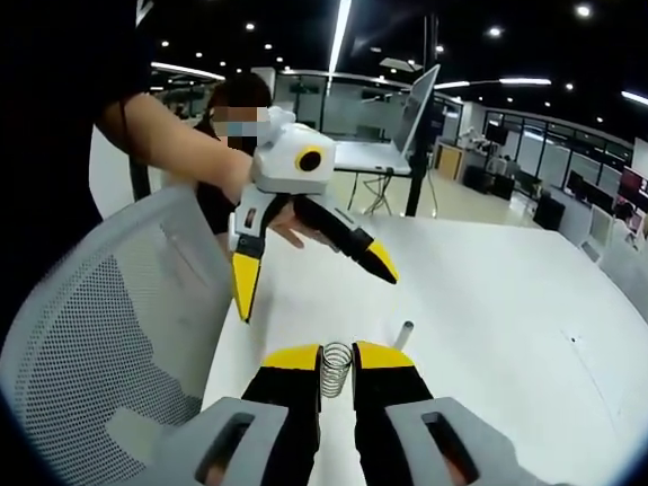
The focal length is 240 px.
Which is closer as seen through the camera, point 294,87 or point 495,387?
point 495,387

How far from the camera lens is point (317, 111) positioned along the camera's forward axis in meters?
4.97

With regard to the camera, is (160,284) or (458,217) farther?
(458,217)

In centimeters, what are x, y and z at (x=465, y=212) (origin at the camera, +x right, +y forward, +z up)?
(201.2, 294.8, 42.8)

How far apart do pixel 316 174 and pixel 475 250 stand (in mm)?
477

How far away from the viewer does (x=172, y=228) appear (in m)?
0.26

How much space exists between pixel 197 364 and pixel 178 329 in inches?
1.88

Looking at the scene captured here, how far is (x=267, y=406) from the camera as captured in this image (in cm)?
5.8

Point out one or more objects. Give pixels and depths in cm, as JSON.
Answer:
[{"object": "spring", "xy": [336, 368], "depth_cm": 11.2}]

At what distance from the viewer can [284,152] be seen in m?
0.20

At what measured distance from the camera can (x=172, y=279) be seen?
9.60 inches

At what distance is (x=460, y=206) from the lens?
3130mm

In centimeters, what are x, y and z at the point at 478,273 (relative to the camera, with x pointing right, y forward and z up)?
(32.0, 41.9, -6.4)

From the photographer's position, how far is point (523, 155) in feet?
12.33

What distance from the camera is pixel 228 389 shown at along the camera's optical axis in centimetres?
20.4

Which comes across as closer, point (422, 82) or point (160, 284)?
point (160, 284)

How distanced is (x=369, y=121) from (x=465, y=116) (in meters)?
2.67

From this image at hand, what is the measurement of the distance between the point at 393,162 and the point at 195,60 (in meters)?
5.96
